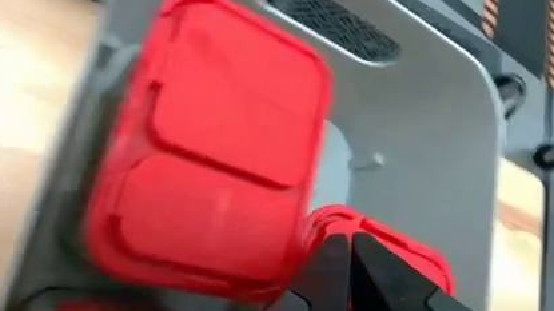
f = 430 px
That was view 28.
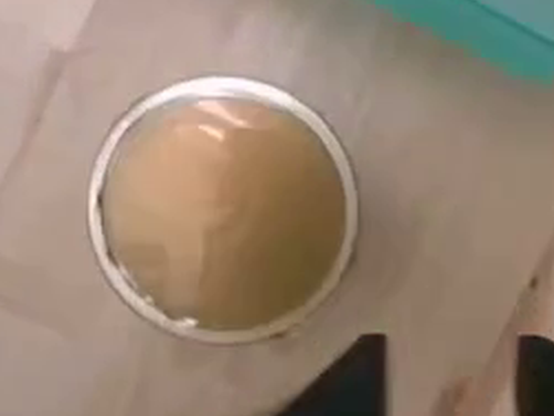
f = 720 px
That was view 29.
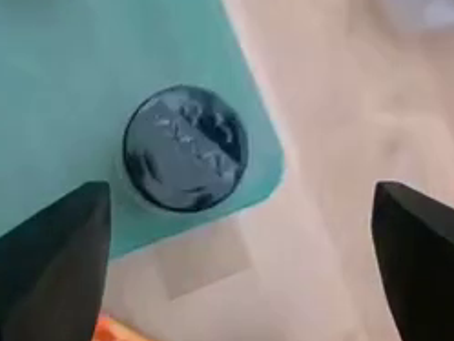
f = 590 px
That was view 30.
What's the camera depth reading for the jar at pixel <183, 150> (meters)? around 0.203 m
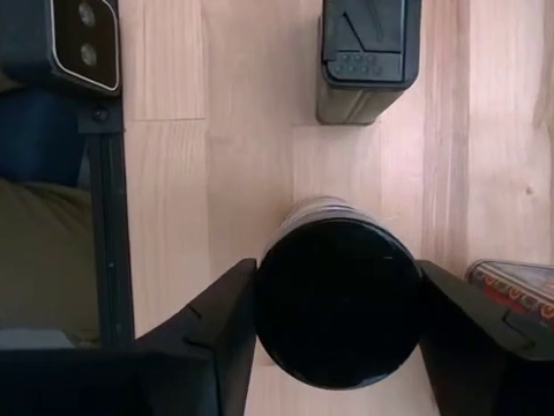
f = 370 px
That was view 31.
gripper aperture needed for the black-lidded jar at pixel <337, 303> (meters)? around 0.043 m
